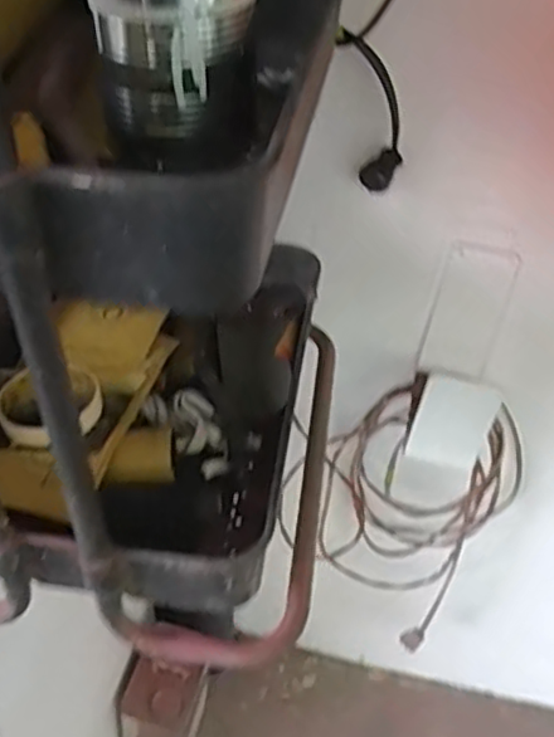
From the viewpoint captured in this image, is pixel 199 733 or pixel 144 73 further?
pixel 199 733

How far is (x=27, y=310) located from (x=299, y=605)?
350mm

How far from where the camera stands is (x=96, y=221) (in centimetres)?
33.3

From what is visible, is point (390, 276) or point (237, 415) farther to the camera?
point (390, 276)

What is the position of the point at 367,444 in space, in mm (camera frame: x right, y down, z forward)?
(122, 103, 1053)

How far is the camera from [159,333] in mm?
740

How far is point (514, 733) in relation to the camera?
146.5cm

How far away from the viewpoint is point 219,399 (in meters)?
0.700

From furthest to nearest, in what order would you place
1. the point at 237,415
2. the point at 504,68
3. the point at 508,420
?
1. the point at 508,420
2. the point at 504,68
3. the point at 237,415

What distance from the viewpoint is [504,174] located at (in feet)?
2.866

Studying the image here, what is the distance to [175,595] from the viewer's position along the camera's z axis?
1.822 feet

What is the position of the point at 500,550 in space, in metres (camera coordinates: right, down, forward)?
(0.368, 0.301, 1.289)

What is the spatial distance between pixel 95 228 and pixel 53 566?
0.315 meters

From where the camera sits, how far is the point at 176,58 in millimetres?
431

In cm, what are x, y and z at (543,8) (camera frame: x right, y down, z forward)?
(25.0, -33.9, 74.0)

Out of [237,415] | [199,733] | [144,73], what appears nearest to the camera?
[144,73]

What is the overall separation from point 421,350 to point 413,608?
69.8 cm

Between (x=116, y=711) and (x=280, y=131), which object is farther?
(x=116, y=711)

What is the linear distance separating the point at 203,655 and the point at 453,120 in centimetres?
59.0

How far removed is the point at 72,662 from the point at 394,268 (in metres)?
0.654

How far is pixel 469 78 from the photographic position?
78.9cm

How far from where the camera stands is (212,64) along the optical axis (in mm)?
443

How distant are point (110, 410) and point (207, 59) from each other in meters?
0.312
